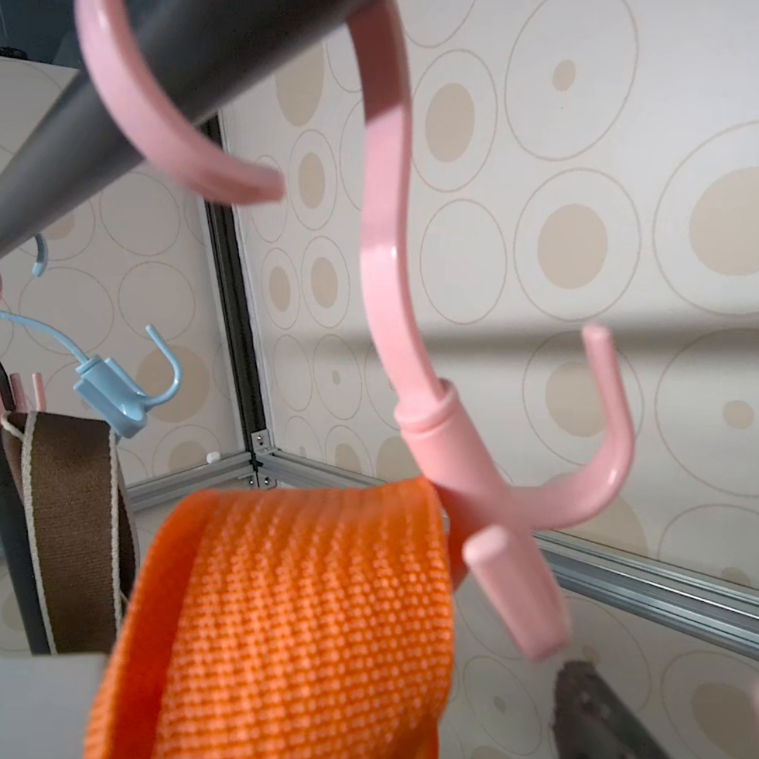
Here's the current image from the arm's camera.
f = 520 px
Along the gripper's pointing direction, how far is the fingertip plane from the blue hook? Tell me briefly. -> The blue hook is 17.0 centimetres ahead.
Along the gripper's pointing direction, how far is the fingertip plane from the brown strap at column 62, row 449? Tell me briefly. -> The brown strap is 13.8 centimetres ahead.
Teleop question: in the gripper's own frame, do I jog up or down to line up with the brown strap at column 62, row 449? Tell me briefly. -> Shift down.
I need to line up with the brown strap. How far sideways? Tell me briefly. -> Probably 15.5 centimetres left.
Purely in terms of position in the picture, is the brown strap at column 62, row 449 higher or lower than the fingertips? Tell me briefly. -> In the picture, the brown strap at column 62, row 449 appears higher than the fingertips.
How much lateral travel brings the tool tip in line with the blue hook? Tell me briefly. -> I'd say 14.7 centimetres left.
